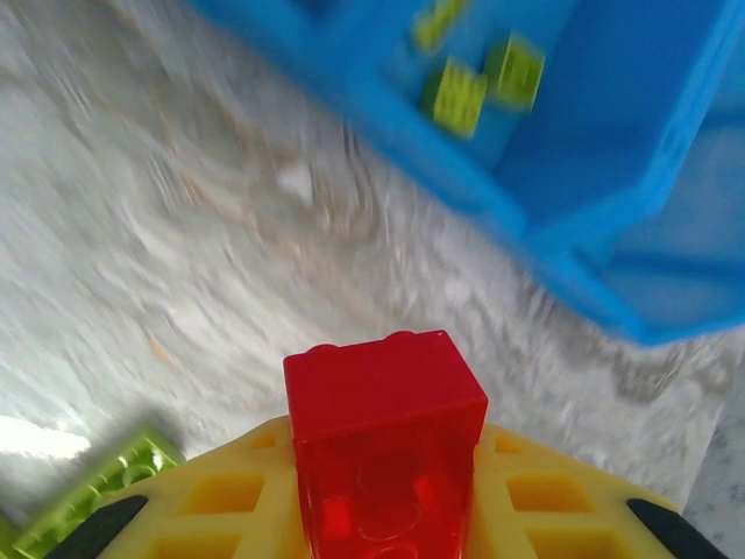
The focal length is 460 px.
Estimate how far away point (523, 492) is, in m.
0.07
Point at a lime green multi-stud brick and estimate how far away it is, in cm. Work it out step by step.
Location: (513, 69)
Edges: (485, 64), (541, 78)
Size in the image = √((541 − 485)² + (78 − 64)²) = 58 px
Real size ≈ 3.7 cm
Distance = focal length × real size ÷ size in the image = 460 × 3.7 ÷ 58 = 29.3 cm
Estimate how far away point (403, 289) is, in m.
0.29
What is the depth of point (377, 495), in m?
0.07
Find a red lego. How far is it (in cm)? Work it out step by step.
Location: (387, 412)
Edges: (296, 462), (478, 439)
Size in the image = √((478 − 296)² + (462 − 439)²) = 183 px
Real size ≈ 3.0 cm
Distance = focal length × real size ÷ size in the image = 460 × 3.0 ÷ 183 = 7.5 cm
